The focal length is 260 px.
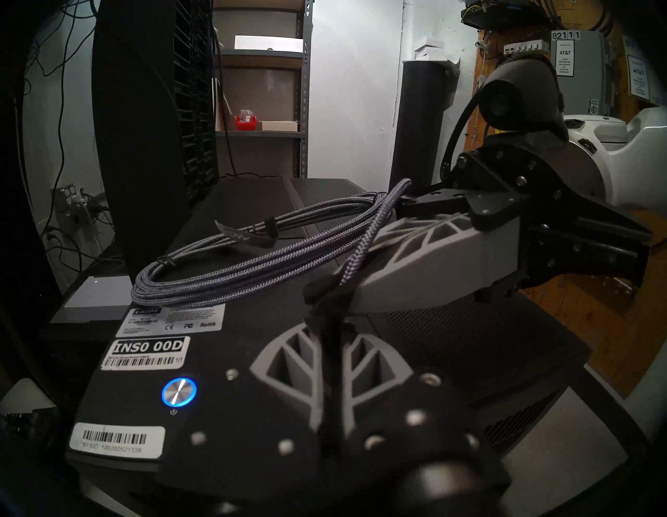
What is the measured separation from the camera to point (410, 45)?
141.5 cm

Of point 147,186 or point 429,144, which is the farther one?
point 429,144

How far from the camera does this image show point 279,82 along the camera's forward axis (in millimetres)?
1417

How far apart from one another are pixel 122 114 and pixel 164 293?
1.146ft

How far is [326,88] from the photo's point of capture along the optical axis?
147.4 centimetres

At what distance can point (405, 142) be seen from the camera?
5.076 ft

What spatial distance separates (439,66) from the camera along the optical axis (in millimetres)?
1295

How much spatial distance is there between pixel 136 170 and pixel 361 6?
1.761 meters

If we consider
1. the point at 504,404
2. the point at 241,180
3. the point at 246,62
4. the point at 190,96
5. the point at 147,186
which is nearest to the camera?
the point at 504,404

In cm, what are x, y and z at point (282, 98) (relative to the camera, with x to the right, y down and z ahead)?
(-29.8, -96.1, 146.2)

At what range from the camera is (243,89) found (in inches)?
54.26

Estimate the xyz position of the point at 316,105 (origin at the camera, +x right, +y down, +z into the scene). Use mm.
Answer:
(-95, -938, 1505)

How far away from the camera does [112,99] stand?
296 millimetres

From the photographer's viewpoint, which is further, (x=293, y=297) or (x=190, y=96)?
(x=190, y=96)

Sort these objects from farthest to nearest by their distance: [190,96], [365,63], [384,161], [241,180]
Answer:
[384,161] → [365,63] → [241,180] → [190,96]

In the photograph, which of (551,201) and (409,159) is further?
(409,159)

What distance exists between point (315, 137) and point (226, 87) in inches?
23.74

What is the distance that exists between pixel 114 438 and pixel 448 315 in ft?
0.703

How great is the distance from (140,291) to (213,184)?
517mm

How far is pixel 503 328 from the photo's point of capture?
0.174 meters

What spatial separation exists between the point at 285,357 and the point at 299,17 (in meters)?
1.842

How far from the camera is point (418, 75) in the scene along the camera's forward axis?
134.6 cm

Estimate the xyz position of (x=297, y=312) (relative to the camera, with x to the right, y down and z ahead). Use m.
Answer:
(-0.024, 0.040, 0.180)
